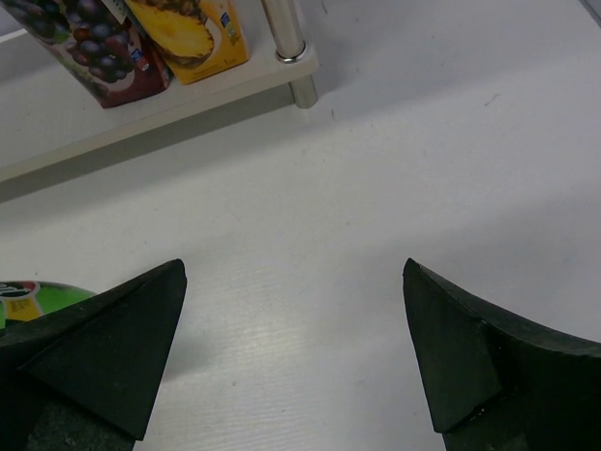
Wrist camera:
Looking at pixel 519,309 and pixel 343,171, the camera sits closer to pixel 519,309.
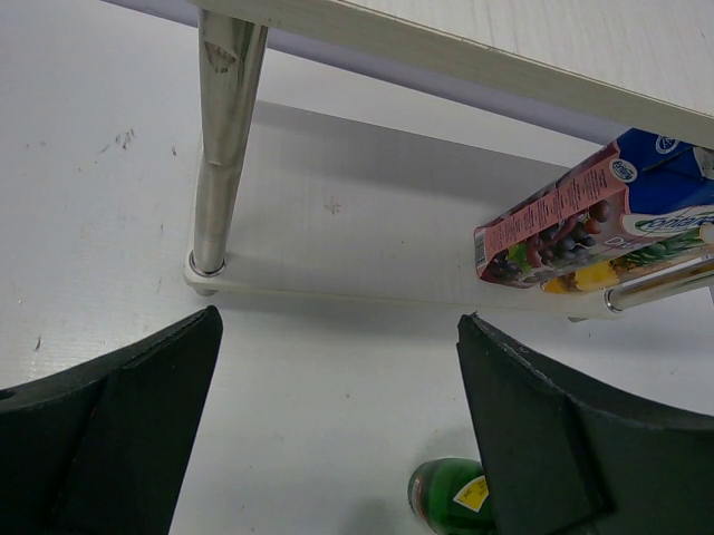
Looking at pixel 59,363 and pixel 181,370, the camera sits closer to pixel 181,370.
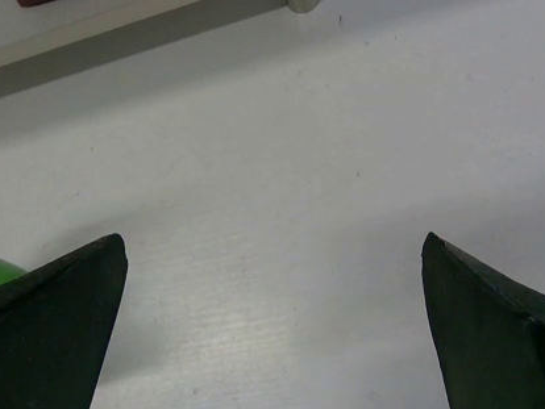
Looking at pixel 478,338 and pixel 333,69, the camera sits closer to pixel 478,338.
